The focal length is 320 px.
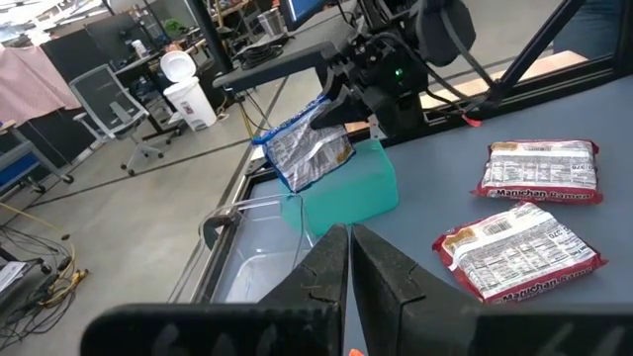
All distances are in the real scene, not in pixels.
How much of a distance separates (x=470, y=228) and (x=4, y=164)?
502.6 cm

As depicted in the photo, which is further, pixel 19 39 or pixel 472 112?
pixel 19 39

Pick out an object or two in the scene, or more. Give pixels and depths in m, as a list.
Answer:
- green bin (348,193): 0.479 m

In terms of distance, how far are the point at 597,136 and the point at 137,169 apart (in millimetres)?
4192

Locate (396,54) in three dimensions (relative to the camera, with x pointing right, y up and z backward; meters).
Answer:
(0.097, 0.159, -0.402)

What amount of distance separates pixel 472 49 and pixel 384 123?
3040mm

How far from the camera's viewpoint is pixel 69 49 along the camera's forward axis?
11.477 feet

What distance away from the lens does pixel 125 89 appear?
137.43 inches

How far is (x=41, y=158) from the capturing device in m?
4.02

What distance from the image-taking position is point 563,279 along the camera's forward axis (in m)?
0.31

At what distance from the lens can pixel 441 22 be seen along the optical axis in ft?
1.12

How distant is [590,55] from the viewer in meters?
0.63

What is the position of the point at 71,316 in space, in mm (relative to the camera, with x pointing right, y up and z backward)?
(-1597, -877, -2043)

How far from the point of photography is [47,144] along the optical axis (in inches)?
164.68

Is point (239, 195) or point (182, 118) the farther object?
point (182, 118)

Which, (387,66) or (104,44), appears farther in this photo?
(104,44)

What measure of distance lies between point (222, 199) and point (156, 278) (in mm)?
737

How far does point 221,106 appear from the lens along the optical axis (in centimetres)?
426.1
